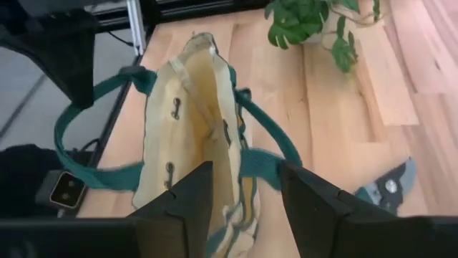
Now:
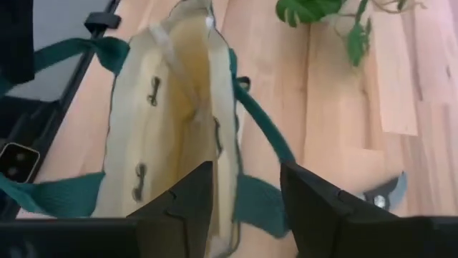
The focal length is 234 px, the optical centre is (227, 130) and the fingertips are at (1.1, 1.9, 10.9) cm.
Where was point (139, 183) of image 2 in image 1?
[169, 177]
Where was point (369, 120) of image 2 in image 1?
[369, 116]
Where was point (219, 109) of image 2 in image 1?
[225, 111]
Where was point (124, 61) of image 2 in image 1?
[153, 85]
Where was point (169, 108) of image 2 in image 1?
[189, 124]
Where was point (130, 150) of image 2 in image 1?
[161, 150]
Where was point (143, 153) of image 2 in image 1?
[171, 154]
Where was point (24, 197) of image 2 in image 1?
[91, 177]
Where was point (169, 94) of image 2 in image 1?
[188, 112]
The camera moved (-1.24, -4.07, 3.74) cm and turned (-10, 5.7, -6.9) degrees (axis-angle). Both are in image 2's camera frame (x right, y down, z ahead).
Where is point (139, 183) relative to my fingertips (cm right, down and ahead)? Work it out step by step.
In image 1: (169, 177)
Lens distortion: small
Corrected for the turn = (169, 177) rotated by (10, -5.7, 6.9) degrees = (142, 128)
Disparity in y = 128 - 183 = -55 px
Pixels from centre = 128 - 130 = -2 px
Depth = (focal length × move down - pixels from centre × move ahead) / disparity = (234 × (-4.07) - (-2) × 3.74) / (-55) = (-952.38 - (-7.48)) / (-55) = -944.9 / (-55) = 17.2 cm
Right of the camera = (x - centre x) × depth / focal length = (139 - 227) × 17.2 / 234 = -6.5 cm
Down from the camera = (y - centre y) × depth / focal length = (183 - 130) × 17.2 / 234 = 3.9 cm
Offset = (right, down, depth) - fingertips = (-6.5, 3.9, 17.2) - (1.1, 1.9, 10.9) = (-7.6, 2.0, 6.3) cm
Between the fingers? no
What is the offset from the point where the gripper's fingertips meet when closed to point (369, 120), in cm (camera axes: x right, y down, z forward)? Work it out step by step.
In image 1: (369, 116)
Lens distortion: small
Corrected for the turn = (369, 116) rotated by (10, -5.7, 6.9) degrees = (344, 92)
Disparity in y = 92 - 120 = -28 px
Pixels from centre = 92 - 130 = -38 px
Depth = (focal length × move down - pixels from centre × move ahead) / disparity = (234 × (-4.07) - (-38) × 3.74) / (-28) = (-952.38 - (-142.12)) / (-28) = -810.26 / (-28) = 28.9 cm
Right of the camera ≈ 17.8 cm
Down from the camera ≈ -1.3 cm
Offset = (right, down, depth) - fingertips = (17.8, -1.3, 28.9) - (1.1, 1.9, 10.9) = (16.7, -3.2, 18.0) cm
Between the fingers? no
